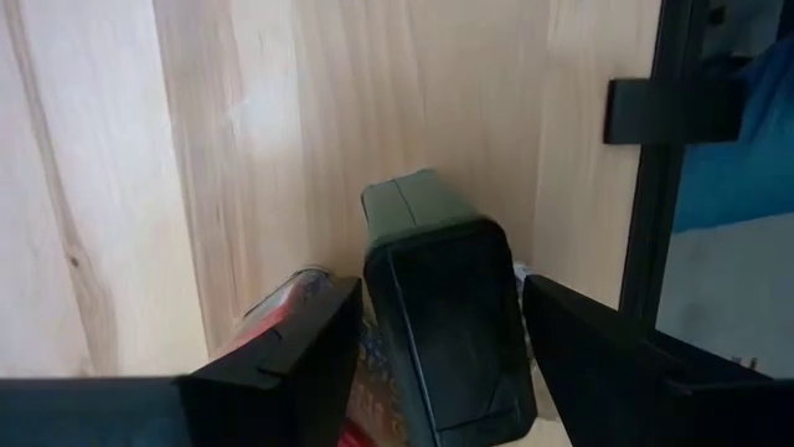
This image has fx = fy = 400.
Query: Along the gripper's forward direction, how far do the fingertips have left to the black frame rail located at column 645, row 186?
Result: The approach-axis offset between the TCP and the black frame rail located at column 645, row 186 is 0.067 m.
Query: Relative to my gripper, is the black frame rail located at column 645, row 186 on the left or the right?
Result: For alignment with the black frame rail located at column 645, row 186, the direction of travel is right.
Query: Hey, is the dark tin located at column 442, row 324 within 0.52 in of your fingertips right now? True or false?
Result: False.
